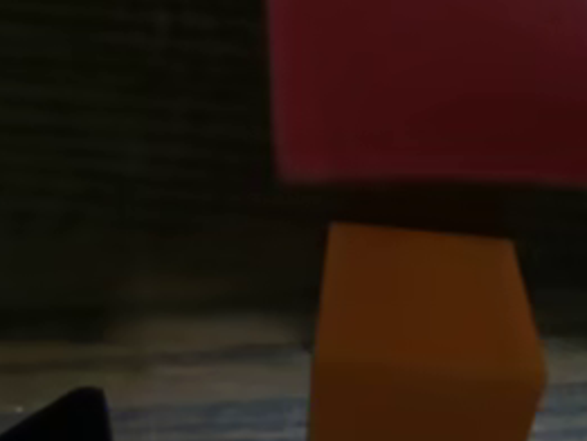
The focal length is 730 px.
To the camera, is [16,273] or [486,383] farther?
[16,273]

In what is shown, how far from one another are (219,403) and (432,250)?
4.5 centimetres

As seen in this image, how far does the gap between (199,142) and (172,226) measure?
0.013 meters

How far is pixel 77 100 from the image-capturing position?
0.311 ft

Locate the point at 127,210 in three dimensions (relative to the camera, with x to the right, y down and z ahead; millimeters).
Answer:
(-22, -2, 102)

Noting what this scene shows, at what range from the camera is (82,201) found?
4.01 inches

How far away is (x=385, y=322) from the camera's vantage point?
0.085 metres

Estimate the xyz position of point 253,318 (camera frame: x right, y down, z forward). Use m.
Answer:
(-0.005, 0.014, 0.109)

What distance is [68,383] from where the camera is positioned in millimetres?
119

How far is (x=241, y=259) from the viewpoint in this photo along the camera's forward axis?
104 millimetres

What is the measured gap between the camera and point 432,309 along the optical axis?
8.7cm

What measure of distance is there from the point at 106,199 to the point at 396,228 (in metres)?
0.039

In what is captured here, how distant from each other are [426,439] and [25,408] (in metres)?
0.069

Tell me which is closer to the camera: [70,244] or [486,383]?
[486,383]

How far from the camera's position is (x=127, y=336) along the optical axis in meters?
0.113

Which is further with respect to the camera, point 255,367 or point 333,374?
point 255,367

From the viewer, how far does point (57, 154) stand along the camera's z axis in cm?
9.9

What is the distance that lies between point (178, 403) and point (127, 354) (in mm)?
12

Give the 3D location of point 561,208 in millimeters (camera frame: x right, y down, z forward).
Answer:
(36, -2, 95)

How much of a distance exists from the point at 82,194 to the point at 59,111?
12 mm

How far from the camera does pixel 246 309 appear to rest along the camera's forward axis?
10.9 cm
